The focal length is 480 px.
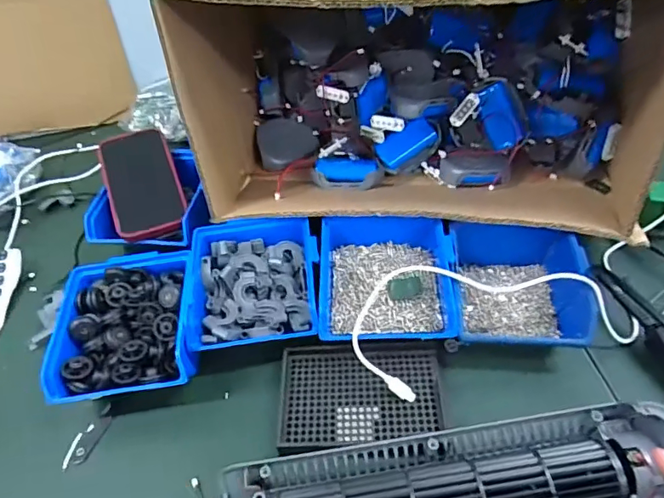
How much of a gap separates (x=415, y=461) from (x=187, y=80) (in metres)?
0.36

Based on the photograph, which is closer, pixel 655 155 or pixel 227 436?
pixel 655 155

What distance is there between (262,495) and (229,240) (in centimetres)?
24.7

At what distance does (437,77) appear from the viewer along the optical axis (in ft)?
1.91

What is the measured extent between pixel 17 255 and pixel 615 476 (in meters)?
0.61

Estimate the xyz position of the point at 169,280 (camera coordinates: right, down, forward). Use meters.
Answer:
(-0.153, 0.029, 0.454)

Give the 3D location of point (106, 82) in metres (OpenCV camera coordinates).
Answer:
(-0.422, -0.311, 0.905)

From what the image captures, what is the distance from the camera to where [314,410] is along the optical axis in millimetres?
402

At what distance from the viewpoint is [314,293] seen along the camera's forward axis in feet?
1.38

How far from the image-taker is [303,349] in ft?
1.44

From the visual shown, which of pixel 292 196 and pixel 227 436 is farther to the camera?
pixel 292 196

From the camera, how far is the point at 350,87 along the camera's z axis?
558 millimetres

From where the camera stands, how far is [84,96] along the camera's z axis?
0.89 m

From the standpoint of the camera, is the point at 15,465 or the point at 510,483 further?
the point at 15,465

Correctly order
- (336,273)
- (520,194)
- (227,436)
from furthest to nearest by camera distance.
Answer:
(520,194) > (336,273) > (227,436)

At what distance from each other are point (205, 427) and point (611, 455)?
1.050ft

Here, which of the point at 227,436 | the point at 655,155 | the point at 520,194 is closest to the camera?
the point at 655,155

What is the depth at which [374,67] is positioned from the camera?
54.4cm

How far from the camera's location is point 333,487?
1.054 ft

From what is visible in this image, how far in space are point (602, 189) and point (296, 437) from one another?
1.330 ft

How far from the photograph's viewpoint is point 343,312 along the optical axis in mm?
448

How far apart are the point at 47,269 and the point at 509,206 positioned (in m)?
0.54

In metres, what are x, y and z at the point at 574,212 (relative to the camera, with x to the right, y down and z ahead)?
(0.261, -0.040, 0.520)
